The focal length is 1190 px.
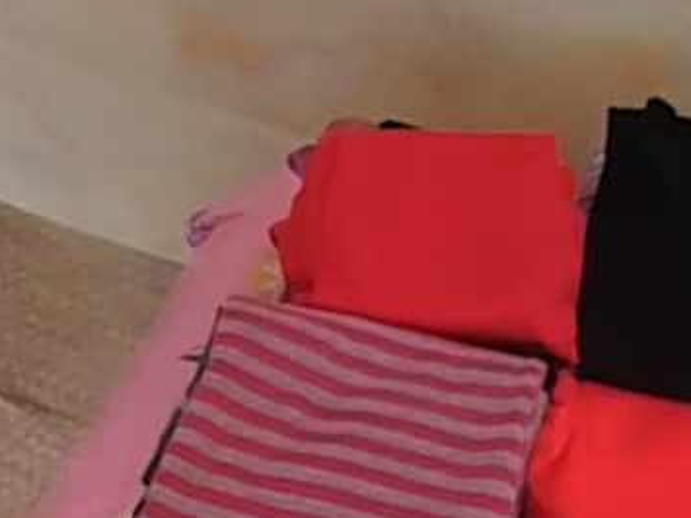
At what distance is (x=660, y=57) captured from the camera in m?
1.249

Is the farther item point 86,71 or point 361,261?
point 86,71

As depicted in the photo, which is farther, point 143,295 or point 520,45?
point 143,295

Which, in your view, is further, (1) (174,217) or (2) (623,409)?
(1) (174,217)

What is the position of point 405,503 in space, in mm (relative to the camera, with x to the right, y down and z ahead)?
(34, 138, 679)

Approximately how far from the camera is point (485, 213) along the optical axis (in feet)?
2.657

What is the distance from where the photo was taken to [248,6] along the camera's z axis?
1.376 meters

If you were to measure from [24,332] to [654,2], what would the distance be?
87.9 cm

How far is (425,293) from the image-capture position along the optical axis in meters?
0.776

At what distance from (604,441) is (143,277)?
981mm

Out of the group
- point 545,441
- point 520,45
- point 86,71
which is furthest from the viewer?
point 86,71

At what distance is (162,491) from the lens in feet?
2.258

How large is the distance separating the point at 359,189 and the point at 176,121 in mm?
650

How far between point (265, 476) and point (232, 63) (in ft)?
2.686

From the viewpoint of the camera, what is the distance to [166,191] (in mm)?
1540

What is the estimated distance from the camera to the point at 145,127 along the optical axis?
1495 millimetres

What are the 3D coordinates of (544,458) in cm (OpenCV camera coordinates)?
(12.0, 12.0, 72.8)

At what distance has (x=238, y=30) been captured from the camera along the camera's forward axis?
1402 millimetres

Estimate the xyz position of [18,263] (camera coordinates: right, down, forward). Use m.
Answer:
(-0.444, 0.007, 1.605)

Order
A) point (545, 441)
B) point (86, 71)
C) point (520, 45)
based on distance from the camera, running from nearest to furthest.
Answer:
point (545, 441) < point (520, 45) < point (86, 71)

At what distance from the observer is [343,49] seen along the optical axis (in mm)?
1330

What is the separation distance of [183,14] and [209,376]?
0.776m

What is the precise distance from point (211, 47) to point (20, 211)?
419mm
